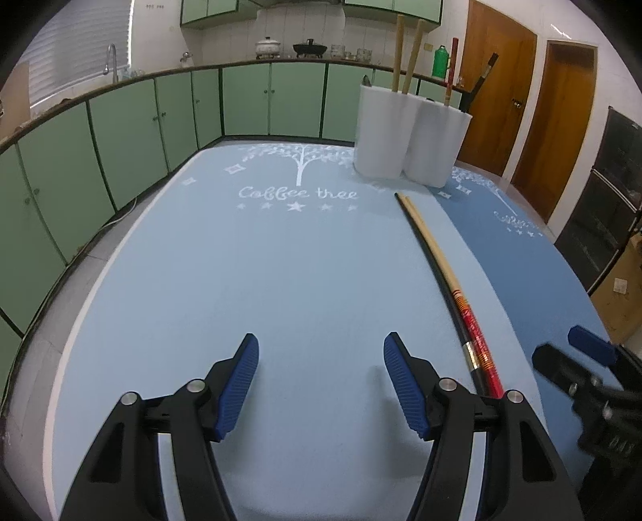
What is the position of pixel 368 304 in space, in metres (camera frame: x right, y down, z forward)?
(0.032, 0.022, 0.165)

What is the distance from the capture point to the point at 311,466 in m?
0.09

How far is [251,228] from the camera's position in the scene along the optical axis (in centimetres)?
21.2

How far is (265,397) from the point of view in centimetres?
11.6

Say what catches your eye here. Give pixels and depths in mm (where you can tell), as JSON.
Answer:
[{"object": "pale blue mat", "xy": [249, 280], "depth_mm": 171}, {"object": "green cabinets", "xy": [120, 132]}]

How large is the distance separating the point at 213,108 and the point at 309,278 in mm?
2259

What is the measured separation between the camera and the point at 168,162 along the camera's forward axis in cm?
132.1

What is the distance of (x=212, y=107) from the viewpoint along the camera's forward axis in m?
1.61

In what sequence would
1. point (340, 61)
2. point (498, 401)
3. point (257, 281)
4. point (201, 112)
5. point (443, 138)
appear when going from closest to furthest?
point (498, 401)
point (257, 281)
point (443, 138)
point (340, 61)
point (201, 112)

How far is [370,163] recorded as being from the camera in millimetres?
301

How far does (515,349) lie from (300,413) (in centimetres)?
16.6

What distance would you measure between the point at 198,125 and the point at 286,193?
192.7 cm

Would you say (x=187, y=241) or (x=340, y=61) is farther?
(x=340, y=61)

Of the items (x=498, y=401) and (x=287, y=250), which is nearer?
(x=498, y=401)

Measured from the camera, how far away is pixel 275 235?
0.21m

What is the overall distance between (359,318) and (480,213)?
0.842ft

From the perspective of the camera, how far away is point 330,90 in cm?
158.9

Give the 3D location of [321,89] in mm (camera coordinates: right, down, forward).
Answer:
(-1, -1483, 1590)
